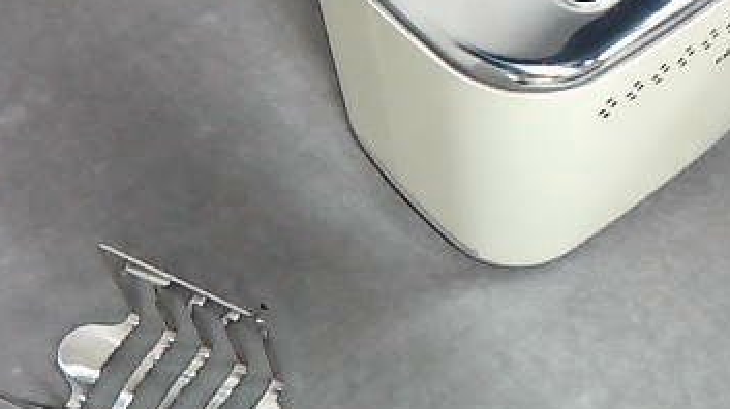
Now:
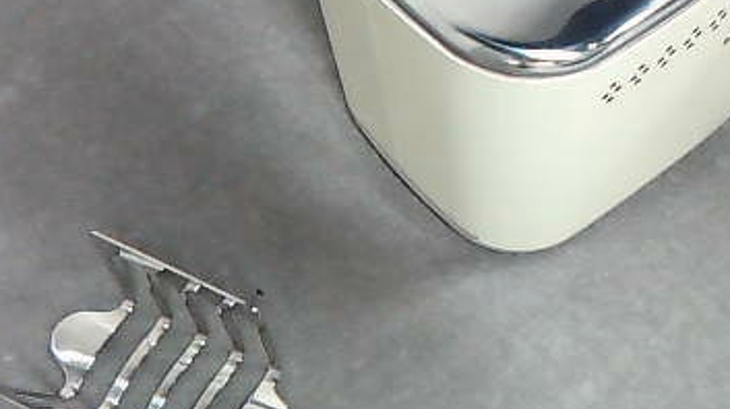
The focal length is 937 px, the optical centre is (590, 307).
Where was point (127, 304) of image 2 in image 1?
[132, 318]
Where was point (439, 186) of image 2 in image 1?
[440, 202]
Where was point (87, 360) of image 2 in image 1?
[93, 373]
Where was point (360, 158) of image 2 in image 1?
[362, 176]
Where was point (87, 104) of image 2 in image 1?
[96, 124]
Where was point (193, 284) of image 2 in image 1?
[199, 296]
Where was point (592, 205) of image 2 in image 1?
[589, 220]
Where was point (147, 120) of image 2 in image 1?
[154, 140]
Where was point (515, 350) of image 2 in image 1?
[514, 362]
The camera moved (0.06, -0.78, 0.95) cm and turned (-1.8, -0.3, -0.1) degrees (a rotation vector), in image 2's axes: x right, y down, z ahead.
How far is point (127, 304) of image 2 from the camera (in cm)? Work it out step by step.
Same point in image 1: (132, 318)
Lens distortion: small
Without the rotation = (132, 318) rotated by (1.8, 0.3, 0.1) degrees = (138, 288)
Disparity in y = 288 − 304 = -16 px
Pixels from centre = 288 − 307 = -19 px
Depth = (focal length × move down − pixels from centre × move ahead) ÷ disparity = (937 × (-0.78) − (-19) × 0.95) ÷ (-16) = (-730.86 − (-18.05)) ÷ (-16) = -712.81 ÷ (-16) = 44.6 cm
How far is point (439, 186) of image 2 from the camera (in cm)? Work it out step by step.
Same point in image 1: (440, 202)
Lens distortion: small
Without the rotation = (440, 202) rotated by (1.8, 0.3, 0.1) degrees = (445, 172)
Disparity in y = 172 − 186 = -14 px
Pixels from centre = 172 − 307 = -135 px
Depth = (focal length × move down − pixels from centre × move ahead) ÷ disparity = (937 × (-0.78) − (-135) × 0.95) ÷ (-14) = (-730.86 − (-128.25)) ÷ (-14) = -602.61 ÷ (-14) = 43.0 cm
